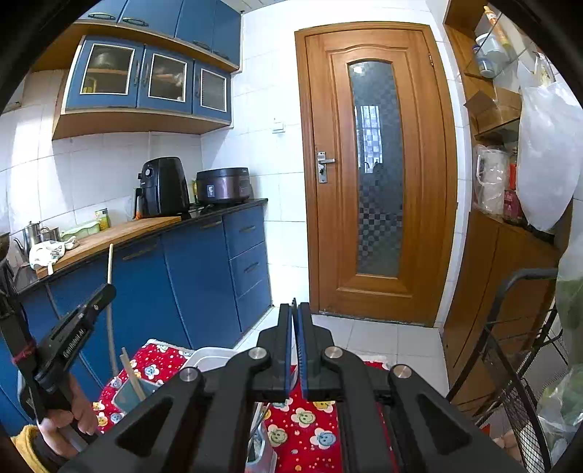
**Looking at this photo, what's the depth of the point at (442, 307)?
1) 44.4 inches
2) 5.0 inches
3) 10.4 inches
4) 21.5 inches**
1

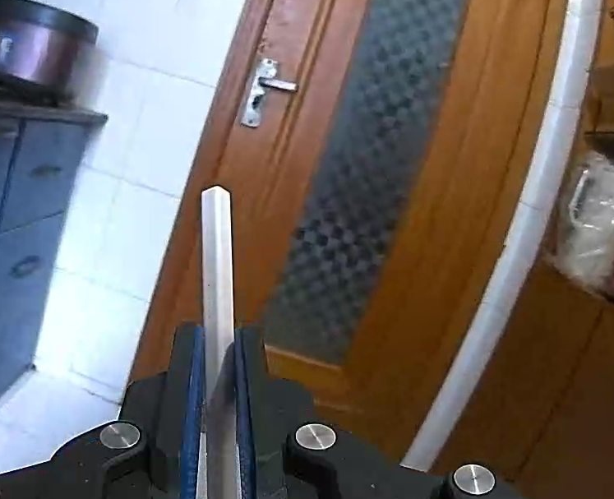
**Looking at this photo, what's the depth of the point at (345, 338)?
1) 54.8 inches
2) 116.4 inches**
1

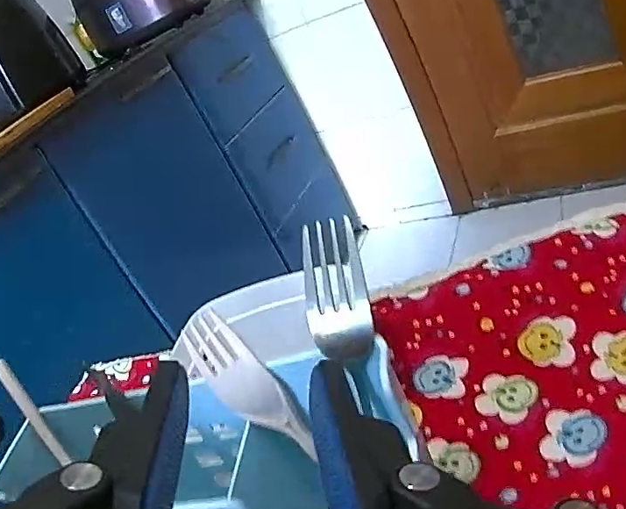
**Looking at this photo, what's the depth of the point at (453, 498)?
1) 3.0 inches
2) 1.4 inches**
1

